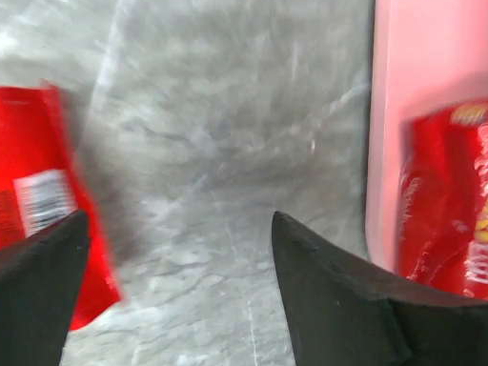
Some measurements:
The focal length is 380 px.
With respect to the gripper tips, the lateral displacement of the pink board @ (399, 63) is 14 cm right.
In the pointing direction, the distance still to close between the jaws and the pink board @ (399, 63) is 14 cm.
